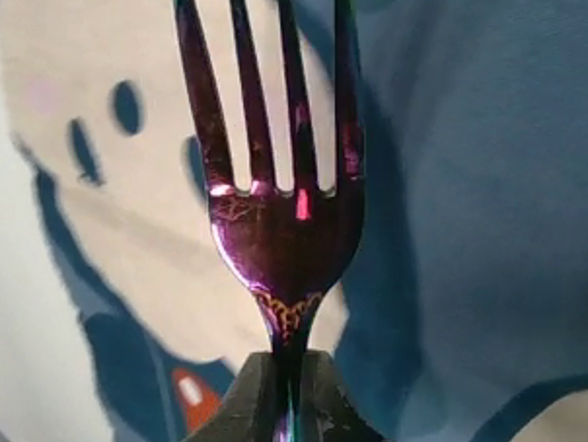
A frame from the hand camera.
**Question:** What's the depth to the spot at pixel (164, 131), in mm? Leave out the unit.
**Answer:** 175

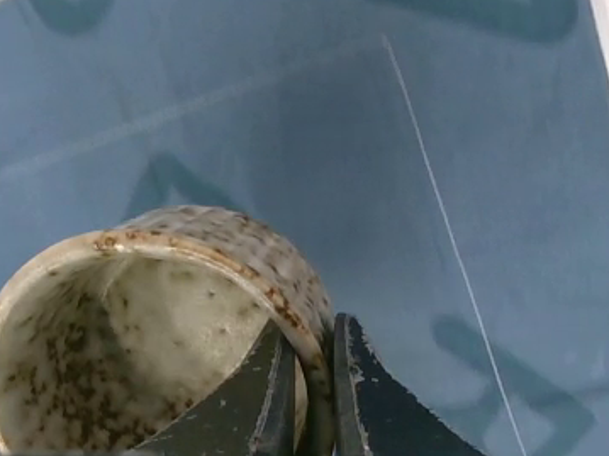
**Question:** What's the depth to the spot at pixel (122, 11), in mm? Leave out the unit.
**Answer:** 198

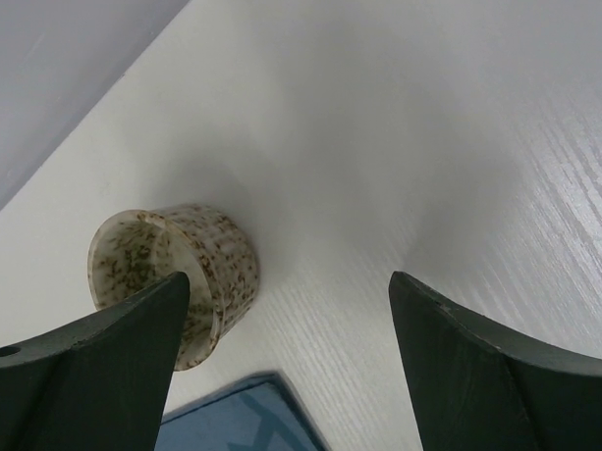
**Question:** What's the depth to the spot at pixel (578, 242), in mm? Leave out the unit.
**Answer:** 130

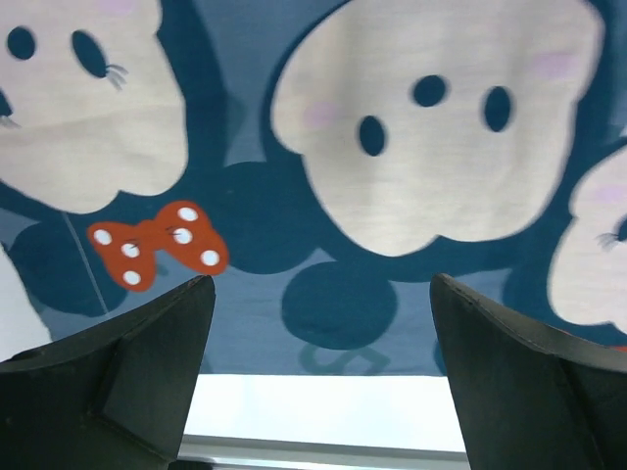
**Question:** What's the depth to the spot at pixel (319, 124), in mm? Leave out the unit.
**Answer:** 178

